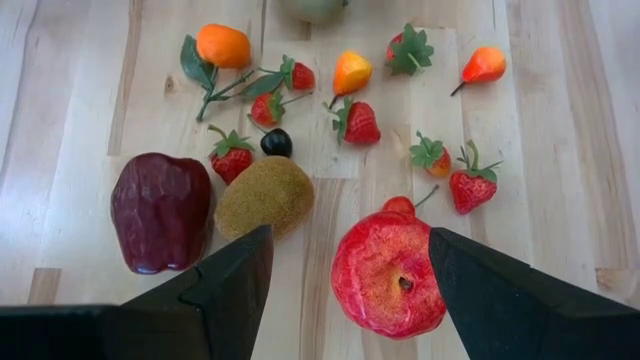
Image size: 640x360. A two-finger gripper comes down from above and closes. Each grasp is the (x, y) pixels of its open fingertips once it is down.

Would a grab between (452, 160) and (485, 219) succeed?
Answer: Yes

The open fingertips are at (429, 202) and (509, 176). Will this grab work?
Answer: Yes

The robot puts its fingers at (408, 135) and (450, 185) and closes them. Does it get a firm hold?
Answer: No

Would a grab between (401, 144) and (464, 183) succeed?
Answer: No

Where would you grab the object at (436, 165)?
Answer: [[415, 182], [443, 137]]

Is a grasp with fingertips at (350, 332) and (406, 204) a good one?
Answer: Yes

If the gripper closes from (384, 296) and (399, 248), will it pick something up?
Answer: No

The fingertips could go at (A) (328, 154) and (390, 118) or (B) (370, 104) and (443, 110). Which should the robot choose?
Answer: A

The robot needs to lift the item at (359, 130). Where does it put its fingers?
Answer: [[320, 123], [394, 131]]

